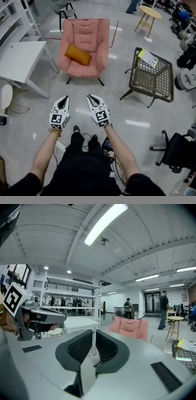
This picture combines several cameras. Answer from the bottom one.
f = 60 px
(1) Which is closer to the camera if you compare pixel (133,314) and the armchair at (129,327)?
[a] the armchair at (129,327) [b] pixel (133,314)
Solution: [a]
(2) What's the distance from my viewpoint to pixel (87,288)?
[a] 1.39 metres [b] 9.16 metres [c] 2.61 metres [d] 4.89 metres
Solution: [c]
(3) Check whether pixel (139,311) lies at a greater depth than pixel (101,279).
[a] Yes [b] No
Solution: [a]
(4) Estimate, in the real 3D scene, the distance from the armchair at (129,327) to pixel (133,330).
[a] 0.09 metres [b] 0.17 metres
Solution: [a]
